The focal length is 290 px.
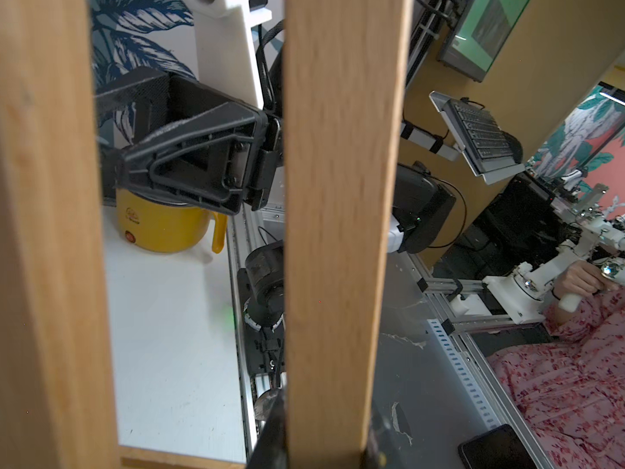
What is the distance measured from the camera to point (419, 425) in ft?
1.66

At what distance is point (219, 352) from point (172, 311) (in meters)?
0.10

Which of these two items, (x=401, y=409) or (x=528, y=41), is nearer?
(x=401, y=409)

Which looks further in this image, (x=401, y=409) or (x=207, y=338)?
(x=401, y=409)

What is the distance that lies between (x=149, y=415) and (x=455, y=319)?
656mm

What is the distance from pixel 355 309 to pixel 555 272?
1010 millimetres

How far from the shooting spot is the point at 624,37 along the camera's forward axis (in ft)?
2.67

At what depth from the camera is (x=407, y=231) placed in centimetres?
48.2

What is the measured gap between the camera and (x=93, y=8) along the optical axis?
1.368 ft

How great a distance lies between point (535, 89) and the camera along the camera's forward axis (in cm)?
85.4

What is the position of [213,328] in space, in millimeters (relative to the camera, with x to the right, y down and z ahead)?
(-162, 145, 487)

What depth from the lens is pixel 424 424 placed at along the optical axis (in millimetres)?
509

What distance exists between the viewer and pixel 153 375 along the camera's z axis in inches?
16.02

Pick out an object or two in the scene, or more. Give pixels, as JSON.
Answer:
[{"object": "yellow pot", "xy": [161, 222]}]

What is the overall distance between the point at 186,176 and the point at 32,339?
0.13m

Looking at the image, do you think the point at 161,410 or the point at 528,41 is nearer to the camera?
the point at 161,410

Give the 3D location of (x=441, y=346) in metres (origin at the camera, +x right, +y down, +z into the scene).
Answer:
(0.298, 0.243, 0.662)

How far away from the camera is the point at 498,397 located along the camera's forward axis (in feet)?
2.05
